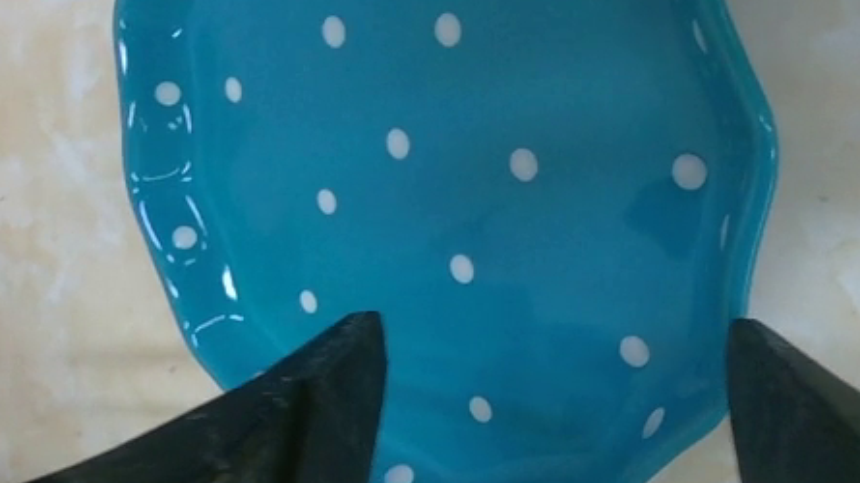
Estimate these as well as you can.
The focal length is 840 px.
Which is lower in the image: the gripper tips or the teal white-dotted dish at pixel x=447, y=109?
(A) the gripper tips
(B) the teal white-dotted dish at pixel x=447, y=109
A
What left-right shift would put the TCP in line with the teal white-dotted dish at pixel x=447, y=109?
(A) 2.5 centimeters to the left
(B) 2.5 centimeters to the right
A
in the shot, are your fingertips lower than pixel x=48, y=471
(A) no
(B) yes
A
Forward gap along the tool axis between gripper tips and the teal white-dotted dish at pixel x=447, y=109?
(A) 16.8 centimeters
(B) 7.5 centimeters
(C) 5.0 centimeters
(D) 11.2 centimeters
B
